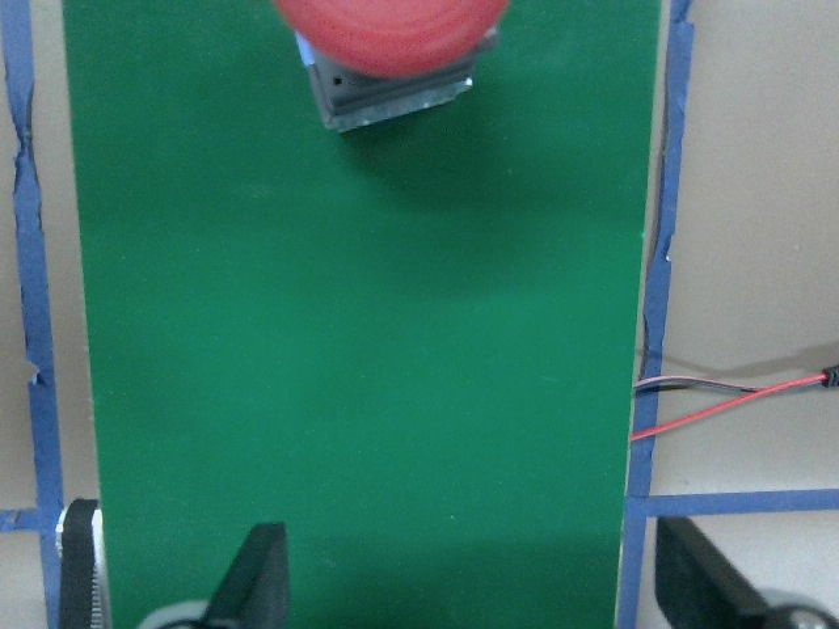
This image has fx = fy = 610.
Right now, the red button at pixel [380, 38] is 12.1 centimeters from the gripper tips.
